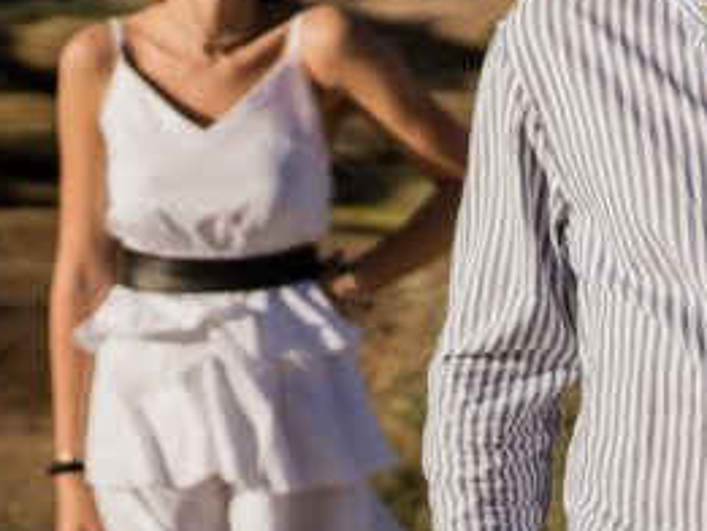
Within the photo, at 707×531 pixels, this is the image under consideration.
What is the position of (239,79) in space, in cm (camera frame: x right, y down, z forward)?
(-22, -36, 280)

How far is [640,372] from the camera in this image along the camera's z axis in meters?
1.40

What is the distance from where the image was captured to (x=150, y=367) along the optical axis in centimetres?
267

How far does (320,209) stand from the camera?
2784mm

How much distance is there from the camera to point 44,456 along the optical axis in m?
6.01

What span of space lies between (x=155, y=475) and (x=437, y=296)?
12.3 ft

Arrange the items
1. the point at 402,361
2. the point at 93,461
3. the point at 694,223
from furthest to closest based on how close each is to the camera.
the point at 402,361
the point at 93,461
the point at 694,223

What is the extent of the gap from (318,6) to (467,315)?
1.42 m

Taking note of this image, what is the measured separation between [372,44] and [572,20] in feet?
4.65

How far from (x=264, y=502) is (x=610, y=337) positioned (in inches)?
51.8

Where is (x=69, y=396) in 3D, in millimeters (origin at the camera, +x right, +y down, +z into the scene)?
(-525, 240, 2756)

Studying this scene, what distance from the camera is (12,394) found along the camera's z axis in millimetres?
6857

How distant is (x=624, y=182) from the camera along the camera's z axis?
55.0 inches

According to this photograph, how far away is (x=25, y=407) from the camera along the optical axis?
6.88 metres

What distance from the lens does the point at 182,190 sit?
2.68m

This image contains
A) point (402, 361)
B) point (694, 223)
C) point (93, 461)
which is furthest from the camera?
point (402, 361)

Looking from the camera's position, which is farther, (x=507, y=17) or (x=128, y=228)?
(x=128, y=228)

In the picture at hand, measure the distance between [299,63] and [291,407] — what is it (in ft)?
2.13

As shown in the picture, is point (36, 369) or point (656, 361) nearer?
point (656, 361)

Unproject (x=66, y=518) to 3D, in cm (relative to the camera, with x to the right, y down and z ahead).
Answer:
(-53, 47, 280)

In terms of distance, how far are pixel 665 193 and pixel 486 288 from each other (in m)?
0.27

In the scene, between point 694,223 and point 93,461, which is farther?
point 93,461

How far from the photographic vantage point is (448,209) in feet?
9.76
